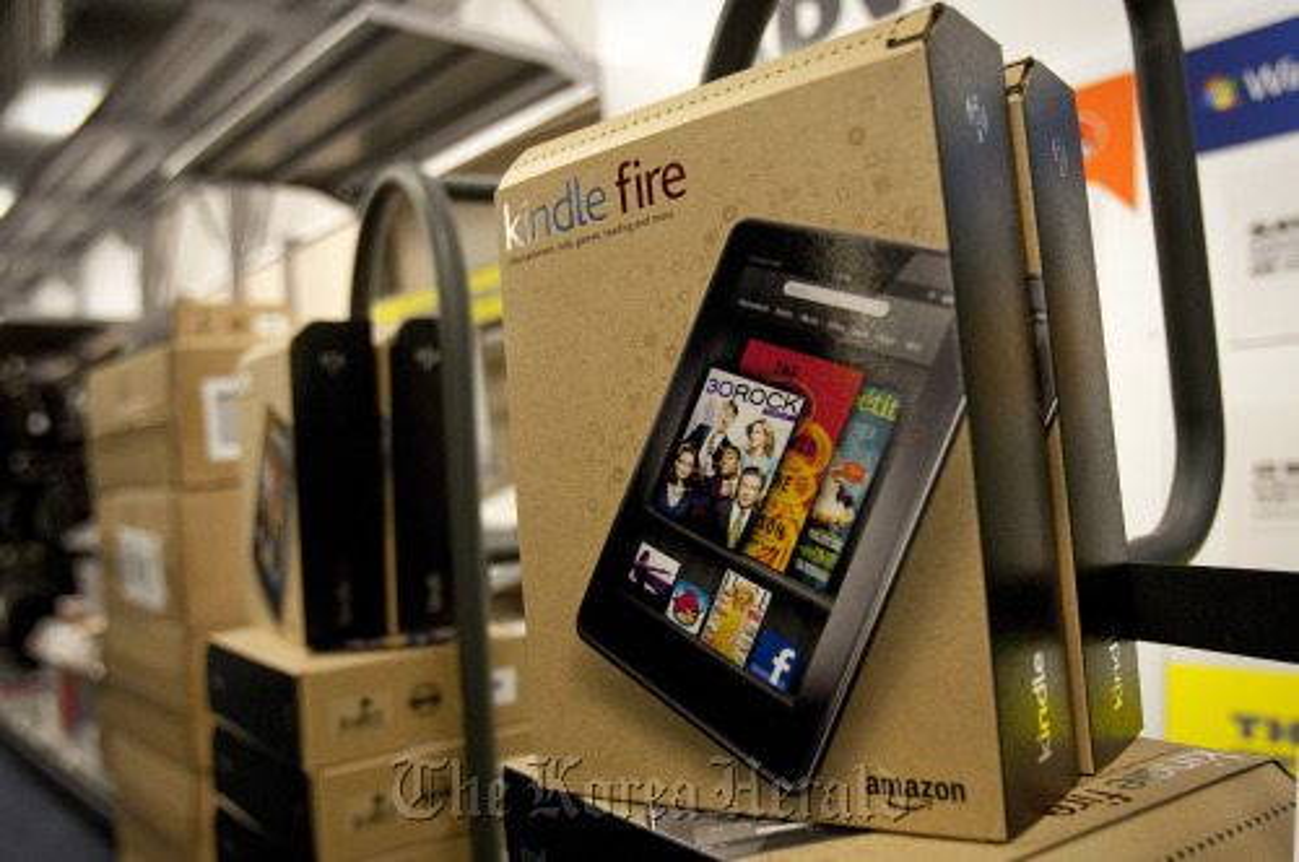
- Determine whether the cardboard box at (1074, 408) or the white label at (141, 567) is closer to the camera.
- the cardboard box
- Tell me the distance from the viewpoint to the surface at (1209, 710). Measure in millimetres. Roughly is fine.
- about 861 mm
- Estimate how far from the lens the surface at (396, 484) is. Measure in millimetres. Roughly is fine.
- about 857 mm
